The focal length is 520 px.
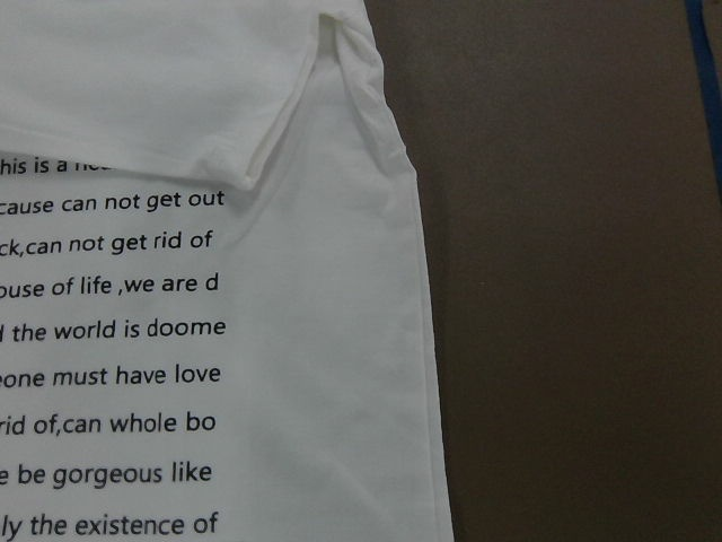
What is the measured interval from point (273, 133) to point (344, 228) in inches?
2.55

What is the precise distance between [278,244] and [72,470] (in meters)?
0.145

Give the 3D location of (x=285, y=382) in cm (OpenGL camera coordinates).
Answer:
(-3.7, -5.4, -25.1)

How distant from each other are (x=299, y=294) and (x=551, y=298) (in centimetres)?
12.4

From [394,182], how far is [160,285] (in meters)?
0.130

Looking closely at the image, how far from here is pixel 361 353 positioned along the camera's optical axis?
0.827ft

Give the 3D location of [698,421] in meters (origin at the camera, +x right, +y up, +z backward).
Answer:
(0.155, -0.070, -0.239)

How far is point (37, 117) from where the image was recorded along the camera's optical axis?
28.1 cm

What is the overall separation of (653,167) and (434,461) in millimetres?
184

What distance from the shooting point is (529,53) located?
285 millimetres

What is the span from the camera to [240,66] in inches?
11.19

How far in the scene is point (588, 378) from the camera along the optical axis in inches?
9.66

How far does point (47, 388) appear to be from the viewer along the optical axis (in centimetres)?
25.7

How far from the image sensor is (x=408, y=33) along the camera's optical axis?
0.292 m

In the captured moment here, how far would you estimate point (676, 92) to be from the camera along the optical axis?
0.904ft

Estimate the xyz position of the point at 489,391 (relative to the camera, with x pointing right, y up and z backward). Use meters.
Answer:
(0.060, -0.058, -0.247)

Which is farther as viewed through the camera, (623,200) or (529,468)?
(623,200)

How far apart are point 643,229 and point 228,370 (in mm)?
217

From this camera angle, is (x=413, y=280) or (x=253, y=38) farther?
(x=253, y=38)

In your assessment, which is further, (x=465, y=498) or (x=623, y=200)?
(x=623, y=200)

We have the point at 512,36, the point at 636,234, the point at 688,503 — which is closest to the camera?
the point at 688,503

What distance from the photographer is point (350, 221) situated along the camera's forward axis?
26.6 cm

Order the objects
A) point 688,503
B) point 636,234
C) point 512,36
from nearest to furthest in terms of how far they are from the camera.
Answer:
1. point 688,503
2. point 636,234
3. point 512,36
